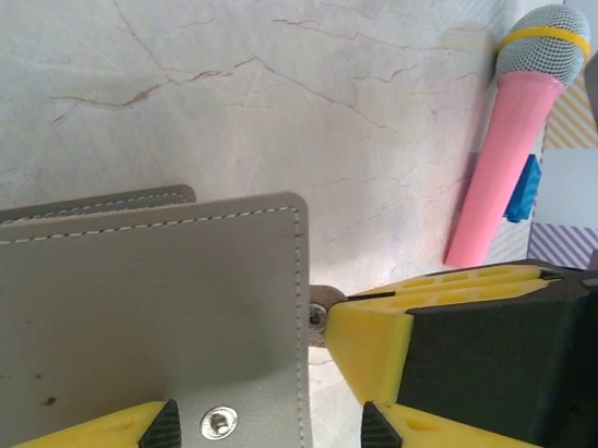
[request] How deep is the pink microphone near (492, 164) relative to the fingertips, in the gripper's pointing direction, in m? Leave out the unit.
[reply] 0.211
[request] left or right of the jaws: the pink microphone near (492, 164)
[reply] right
